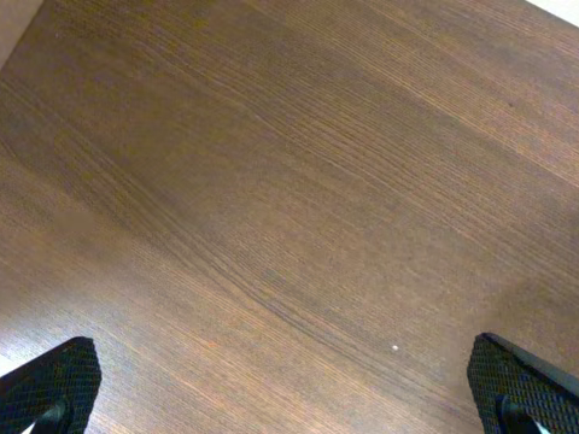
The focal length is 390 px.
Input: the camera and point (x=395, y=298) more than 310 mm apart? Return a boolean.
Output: true
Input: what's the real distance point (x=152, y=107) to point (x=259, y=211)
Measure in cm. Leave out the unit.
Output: 16.4
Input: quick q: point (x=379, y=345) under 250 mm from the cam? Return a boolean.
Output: false
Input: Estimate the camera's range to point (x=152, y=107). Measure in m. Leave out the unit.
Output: 0.425
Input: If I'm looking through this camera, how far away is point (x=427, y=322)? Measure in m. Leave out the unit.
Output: 0.392
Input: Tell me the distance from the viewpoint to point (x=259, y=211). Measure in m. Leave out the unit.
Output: 0.409
